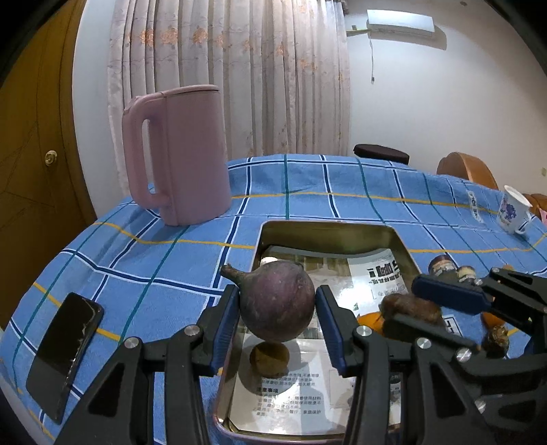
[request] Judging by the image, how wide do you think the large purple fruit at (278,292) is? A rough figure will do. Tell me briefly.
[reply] Close to 41 millimetres.
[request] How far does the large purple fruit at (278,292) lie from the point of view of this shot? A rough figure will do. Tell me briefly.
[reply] Looks like 104 millimetres.
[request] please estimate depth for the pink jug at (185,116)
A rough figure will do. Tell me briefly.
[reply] About 239 millimetres.
